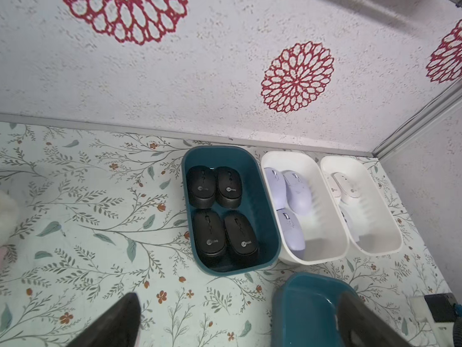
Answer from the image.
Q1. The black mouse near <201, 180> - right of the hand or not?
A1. Nope.

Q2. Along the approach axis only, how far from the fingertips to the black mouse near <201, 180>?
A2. 33.2cm.

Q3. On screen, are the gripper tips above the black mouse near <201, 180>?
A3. Nope.

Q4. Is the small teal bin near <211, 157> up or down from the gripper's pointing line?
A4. Down.

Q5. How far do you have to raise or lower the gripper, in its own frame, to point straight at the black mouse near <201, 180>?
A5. Down by 10.2cm.

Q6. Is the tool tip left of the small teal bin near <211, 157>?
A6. Nope.

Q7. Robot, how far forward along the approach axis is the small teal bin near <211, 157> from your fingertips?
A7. 37.3cm.

